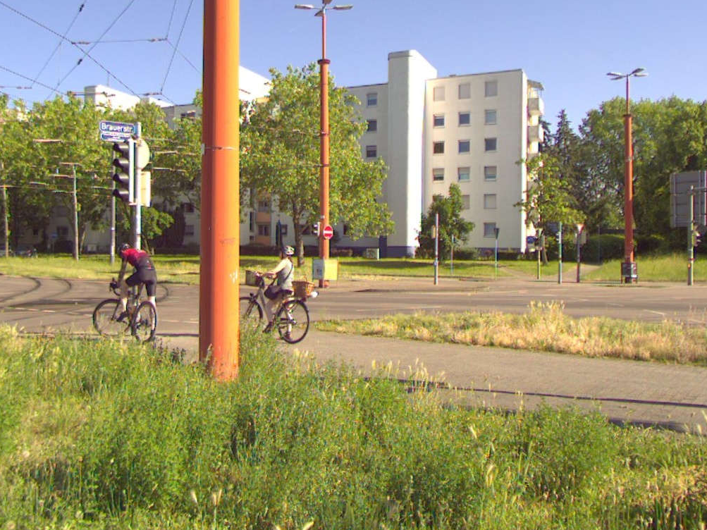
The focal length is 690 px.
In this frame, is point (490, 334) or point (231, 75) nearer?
point (231, 75)

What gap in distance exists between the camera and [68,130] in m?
49.8

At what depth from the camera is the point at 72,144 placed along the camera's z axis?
51225 millimetres

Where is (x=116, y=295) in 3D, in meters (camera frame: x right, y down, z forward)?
(-4.13, 0.51, 11.71)

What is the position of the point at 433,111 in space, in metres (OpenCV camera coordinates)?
(8.32, -15.73, 75.05)

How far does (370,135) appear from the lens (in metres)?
77.1

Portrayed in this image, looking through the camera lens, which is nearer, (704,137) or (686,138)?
(704,137)

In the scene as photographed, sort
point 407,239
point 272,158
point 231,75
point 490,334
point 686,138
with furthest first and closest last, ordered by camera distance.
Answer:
point 686,138
point 407,239
point 272,158
point 490,334
point 231,75

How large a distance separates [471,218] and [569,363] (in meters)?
64.7

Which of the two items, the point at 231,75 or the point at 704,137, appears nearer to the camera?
the point at 231,75

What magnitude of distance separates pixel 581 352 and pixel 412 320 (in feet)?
11.9

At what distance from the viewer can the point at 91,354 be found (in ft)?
24.5

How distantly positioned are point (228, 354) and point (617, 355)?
19.8 feet

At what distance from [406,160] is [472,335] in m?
60.4

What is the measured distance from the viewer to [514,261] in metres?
60.1

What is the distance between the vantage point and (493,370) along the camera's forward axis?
29.6 feet

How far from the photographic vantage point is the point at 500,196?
2857 inches

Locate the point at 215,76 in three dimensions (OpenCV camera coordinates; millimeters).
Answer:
(-1504, -1976, 7379)

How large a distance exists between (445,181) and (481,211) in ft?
15.9

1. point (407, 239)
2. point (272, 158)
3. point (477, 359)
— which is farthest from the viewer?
point (407, 239)

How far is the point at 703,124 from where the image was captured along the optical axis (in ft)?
266

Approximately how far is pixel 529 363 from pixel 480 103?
6661cm

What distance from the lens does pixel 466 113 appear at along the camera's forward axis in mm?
73501
